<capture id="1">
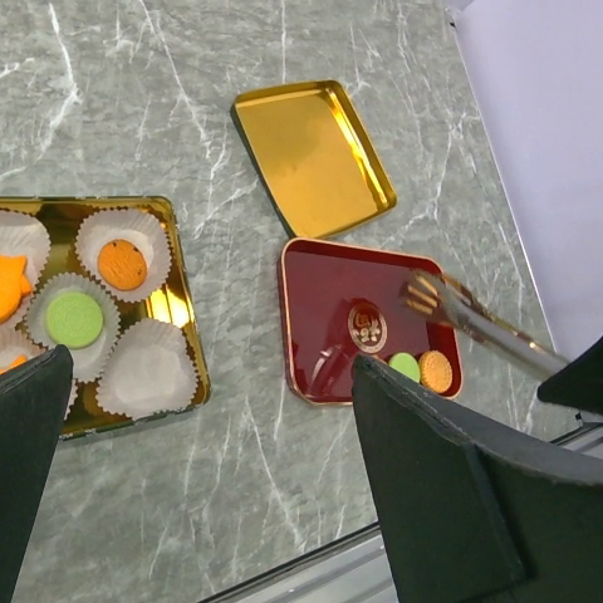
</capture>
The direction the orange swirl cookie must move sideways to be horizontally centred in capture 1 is right.
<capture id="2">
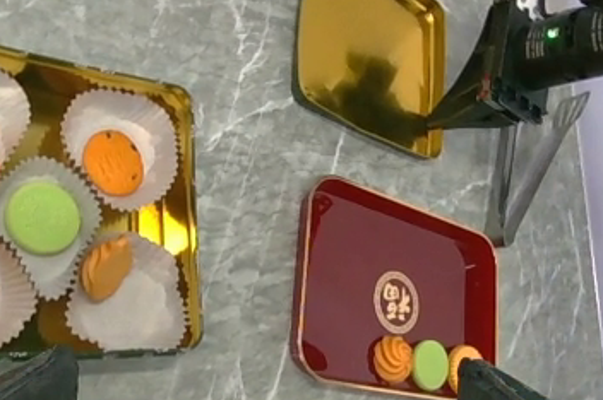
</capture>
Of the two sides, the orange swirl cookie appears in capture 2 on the right.
